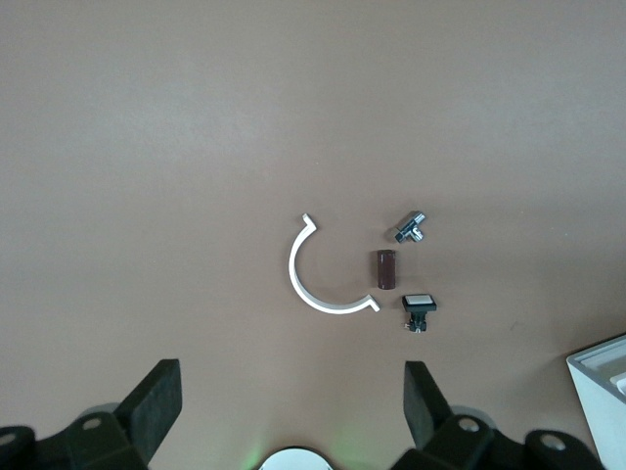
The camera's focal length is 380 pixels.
> Please estimate how far the point at column 187, row 91 lies from the white curved clip at column 306, row 298. [cm] Round it. Leave out the unit.
38
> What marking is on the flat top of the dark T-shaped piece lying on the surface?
A pale rectangle with a dark border
> What is the Euclidean distance between the point at column 379, row 241 and the point at column 124, row 15, in cm? Round it. Leave out the unit.
52
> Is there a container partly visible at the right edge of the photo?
Yes, part of a pale container can be seen at the right edge.
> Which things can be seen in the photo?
There is a white curved piece, a dark brown cylinder, two small dark and silvery fittings, part of a pale bin, a white rounded object at the bottom edge and black gripper fingers.
> Please report the distance between the lens and the white curved clip at column 306, row 298. [cm] Round it. Leave out the unit.
63
